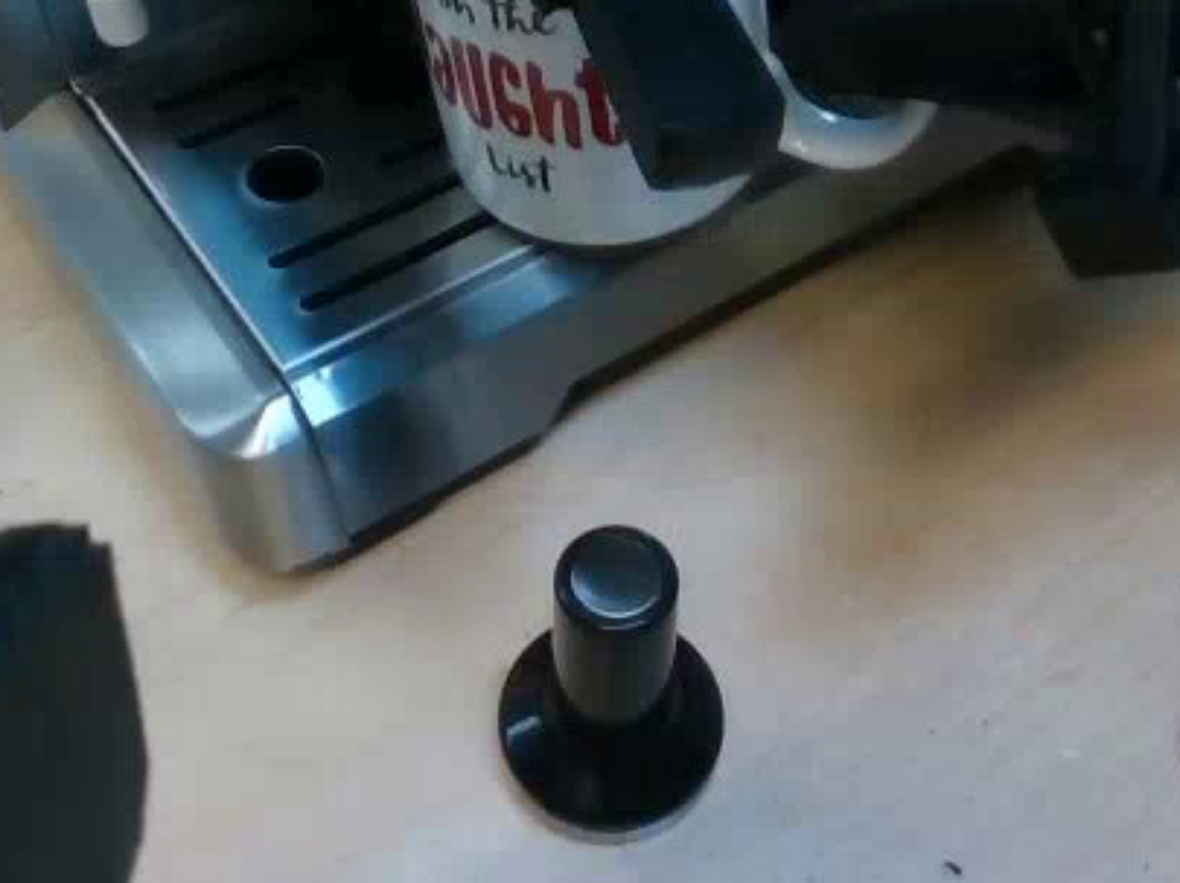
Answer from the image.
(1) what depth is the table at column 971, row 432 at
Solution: The camera's distance to the table at column 971, row 432 comes out to 17.8 inches.
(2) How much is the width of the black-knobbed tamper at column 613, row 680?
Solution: Edge to edge, the black-knobbed tamper at column 613, row 680 spans 1.8 inches.
